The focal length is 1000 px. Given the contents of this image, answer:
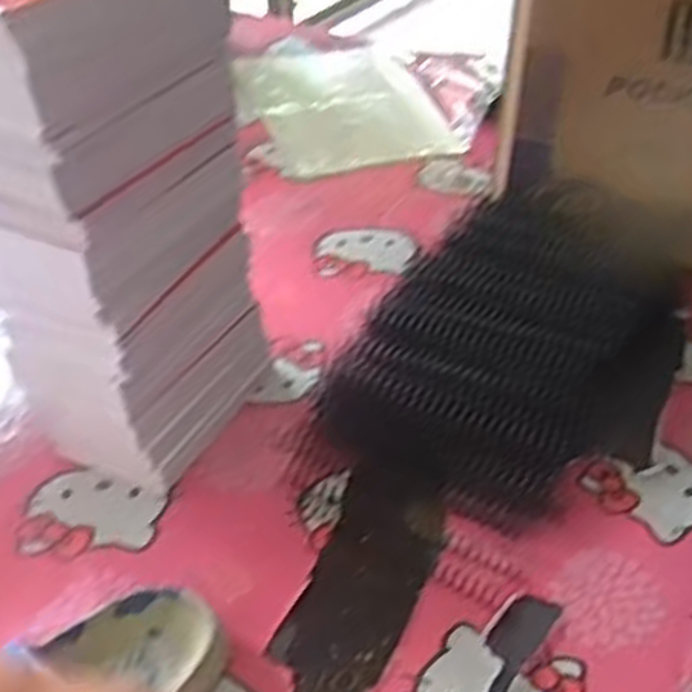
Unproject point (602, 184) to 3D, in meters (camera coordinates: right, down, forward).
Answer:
(0.192, -0.120, 0.745)

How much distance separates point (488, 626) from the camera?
511 mm

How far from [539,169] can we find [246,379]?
0.28 metres

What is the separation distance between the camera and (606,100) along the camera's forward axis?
0.71 metres

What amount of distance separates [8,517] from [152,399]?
11.1cm

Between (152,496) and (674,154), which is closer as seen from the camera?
(152,496)

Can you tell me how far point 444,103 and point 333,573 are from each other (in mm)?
601

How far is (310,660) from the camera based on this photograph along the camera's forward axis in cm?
49.9

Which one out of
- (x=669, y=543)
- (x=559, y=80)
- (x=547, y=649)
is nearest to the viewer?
(x=547, y=649)

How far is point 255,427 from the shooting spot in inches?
25.38

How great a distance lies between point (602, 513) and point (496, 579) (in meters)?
0.09

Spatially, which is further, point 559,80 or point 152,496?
point 559,80

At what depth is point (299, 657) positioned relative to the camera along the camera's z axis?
50.1cm

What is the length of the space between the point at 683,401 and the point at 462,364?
15.4cm

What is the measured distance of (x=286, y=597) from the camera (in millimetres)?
531

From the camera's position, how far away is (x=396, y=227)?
2.732 ft

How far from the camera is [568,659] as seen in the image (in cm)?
49.5

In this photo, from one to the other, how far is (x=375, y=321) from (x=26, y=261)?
23.0 centimetres

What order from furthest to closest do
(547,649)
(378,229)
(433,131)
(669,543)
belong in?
(433,131)
(378,229)
(669,543)
(547,649)

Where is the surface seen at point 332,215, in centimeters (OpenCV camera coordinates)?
(-1.0, -10.7, 84.6)

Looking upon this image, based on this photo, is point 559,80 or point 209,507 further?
point 559,80

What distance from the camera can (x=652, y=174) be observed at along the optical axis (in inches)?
28.79

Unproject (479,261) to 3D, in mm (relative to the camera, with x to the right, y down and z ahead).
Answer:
(93, -58, 690)
